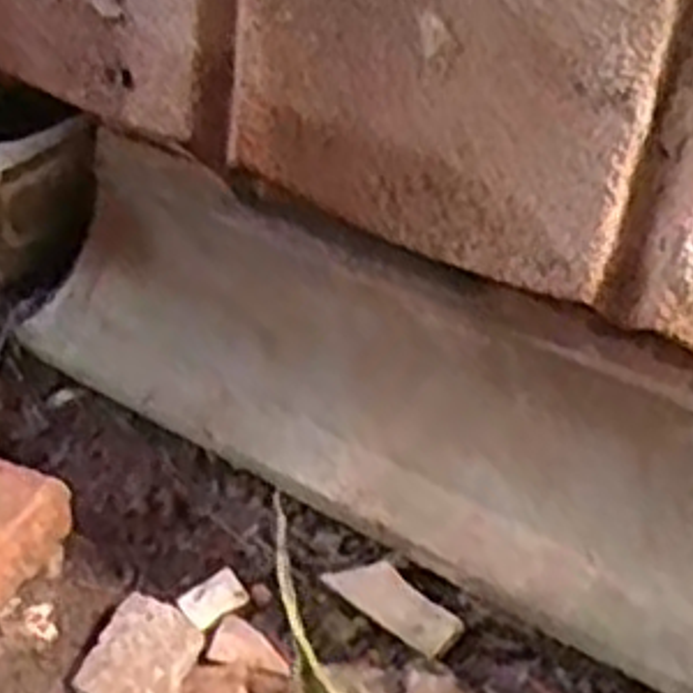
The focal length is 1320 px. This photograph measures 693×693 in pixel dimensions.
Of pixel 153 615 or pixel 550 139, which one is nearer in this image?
pixel 550 139

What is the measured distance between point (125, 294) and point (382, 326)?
221 mm

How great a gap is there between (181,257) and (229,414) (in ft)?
0.371

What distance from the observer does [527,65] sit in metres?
0.516

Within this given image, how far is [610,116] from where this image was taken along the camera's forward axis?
504mm

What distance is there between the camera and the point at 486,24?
20.26 inches

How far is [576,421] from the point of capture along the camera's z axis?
737 millimetres

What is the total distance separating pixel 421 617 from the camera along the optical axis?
0.799 metres

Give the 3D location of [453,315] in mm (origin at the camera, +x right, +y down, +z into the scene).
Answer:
(59, -18, 743)

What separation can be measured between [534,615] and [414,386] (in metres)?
0.147

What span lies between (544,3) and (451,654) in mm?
434

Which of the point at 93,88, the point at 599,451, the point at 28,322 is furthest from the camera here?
the point at 28,322

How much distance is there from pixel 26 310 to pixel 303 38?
0.501m

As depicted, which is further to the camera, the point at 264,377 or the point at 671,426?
the point at 264,377

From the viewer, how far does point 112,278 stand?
0.934 metres

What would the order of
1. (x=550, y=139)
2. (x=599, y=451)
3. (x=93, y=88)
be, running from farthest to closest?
1. (x=599, y=451)
2. (x=93, y=88)
3. (x=550, y=139)

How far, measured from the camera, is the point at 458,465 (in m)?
0.807

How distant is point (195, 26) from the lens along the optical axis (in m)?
0.593

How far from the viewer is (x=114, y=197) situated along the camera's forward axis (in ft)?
2.954

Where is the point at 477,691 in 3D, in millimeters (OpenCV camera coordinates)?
(72, 192, 760)

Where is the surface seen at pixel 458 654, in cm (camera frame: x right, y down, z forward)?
(6.5, 18.1, 80.1)

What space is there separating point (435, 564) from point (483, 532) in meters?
0.038

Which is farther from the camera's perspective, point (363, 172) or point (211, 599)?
point (211, 599)
